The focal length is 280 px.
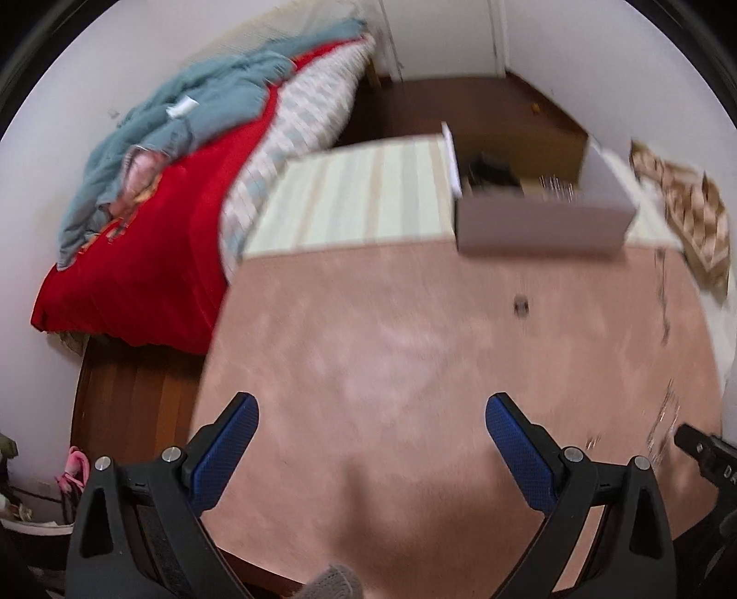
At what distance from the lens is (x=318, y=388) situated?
0.224 metres

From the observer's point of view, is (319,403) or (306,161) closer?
(319,403)

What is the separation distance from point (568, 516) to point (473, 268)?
0.226m

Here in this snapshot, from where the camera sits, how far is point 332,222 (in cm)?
31.2

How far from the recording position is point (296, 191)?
36.1 cm

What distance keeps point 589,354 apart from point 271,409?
0.900 ft

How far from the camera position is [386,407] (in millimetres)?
205

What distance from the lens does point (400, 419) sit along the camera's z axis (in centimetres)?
19.8

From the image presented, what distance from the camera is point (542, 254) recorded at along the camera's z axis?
233 mm

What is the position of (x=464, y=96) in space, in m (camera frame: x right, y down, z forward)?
(0.593, -1.369, 1.335)

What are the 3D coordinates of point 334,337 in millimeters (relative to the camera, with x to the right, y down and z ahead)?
(-31, 22, 243)

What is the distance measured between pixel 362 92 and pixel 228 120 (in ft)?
5.649

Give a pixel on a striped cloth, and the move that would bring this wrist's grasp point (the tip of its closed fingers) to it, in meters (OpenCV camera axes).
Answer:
[359, 194], offset (-0.014, -0.181, 0.196)

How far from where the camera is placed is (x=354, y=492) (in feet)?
0.584

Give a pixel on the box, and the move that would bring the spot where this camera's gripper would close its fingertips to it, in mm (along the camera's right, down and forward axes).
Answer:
(544, 226), offset (150, -109, 72)

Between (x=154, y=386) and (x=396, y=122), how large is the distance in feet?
5.553

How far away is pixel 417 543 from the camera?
0.149m

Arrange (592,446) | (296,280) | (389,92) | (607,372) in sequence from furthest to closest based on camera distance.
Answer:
(389,92) > (296,280) > (607,372) > (592,446)

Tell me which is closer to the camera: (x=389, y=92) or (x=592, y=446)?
(x=592, y=446)

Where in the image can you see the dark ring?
[521,305]
